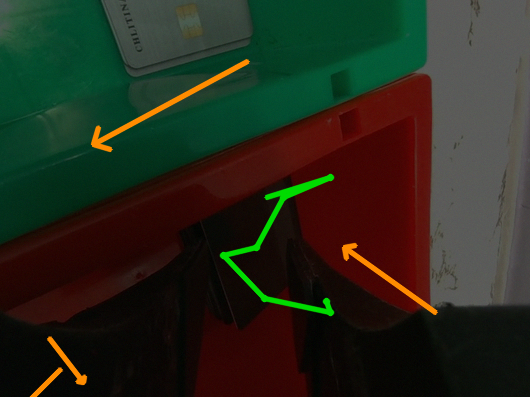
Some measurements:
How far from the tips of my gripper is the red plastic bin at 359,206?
About 0.047 m straight-line.

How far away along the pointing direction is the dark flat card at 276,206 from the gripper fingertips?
0.025 m in the pointing direction.

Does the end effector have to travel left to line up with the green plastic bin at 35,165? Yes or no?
Yes

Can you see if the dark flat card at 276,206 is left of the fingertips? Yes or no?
No

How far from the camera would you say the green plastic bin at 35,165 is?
Its depth is about 0.057 m.

